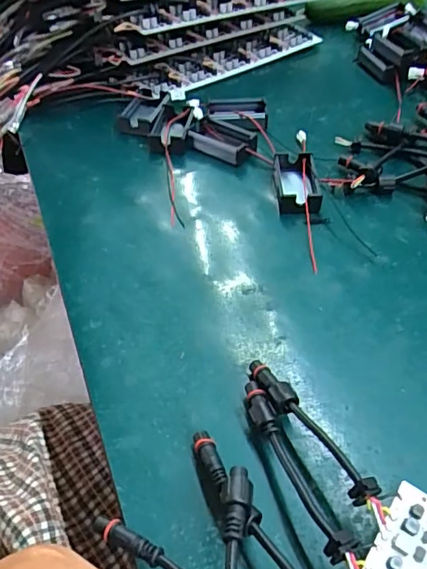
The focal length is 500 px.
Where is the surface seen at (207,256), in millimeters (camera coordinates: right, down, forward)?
(-4, -18, 340)

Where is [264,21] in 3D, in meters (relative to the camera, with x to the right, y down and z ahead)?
(0.054, -0.275, 0.540)

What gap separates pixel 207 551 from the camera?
21.6 centimetres

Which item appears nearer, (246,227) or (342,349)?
(342,349)

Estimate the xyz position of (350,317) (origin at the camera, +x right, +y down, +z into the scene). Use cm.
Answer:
(8.3, 2.0, 30.1)

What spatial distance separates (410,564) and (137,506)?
120 mm

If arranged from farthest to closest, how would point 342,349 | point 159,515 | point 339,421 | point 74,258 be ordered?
point 74,258 → point 342,349 → point 339,421 → point 159,515

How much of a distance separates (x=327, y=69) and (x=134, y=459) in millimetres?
463

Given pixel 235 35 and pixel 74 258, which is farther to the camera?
pixel 235 35

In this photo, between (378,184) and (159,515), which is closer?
(159,515)

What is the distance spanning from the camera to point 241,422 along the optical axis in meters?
0.260

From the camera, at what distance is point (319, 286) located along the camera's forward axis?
0.320m

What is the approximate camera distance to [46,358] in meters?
0.450

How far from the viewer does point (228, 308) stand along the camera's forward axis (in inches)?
12.18

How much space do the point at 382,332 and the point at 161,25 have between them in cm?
35.5

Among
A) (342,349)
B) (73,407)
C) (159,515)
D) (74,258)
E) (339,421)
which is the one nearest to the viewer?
(159,515)

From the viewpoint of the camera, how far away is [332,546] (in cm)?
19.0

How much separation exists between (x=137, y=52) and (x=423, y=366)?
387mm

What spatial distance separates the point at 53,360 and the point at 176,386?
0.220 metres

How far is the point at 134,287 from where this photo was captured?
326mm

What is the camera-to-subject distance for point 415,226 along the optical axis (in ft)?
1.175

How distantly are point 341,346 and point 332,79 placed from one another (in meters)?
0.352

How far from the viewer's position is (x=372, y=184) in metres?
0.381
